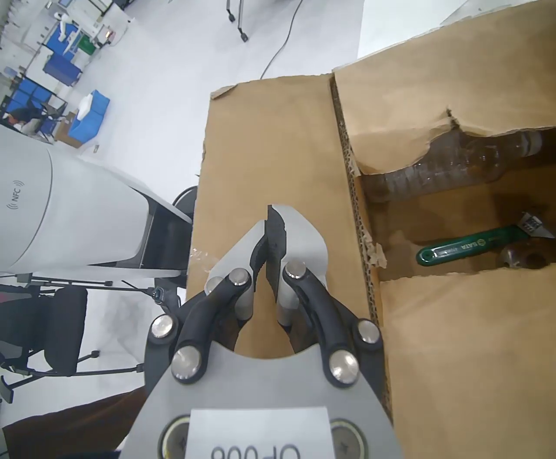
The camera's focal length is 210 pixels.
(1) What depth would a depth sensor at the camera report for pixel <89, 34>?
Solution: Close to 319 centimeters.
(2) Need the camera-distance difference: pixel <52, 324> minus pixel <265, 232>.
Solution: Roughly 92 centimeters farther from the camera.
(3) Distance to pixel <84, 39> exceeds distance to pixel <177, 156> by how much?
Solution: The gap is 168 centimeters.
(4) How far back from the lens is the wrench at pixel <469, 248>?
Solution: It's 22 centimeters away.
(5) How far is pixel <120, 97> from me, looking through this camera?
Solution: Roughly 236 centimeters from the viewpoint.
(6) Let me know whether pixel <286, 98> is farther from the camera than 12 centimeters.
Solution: Yes
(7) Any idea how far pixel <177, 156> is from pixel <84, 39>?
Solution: Just about 412 centimeters.
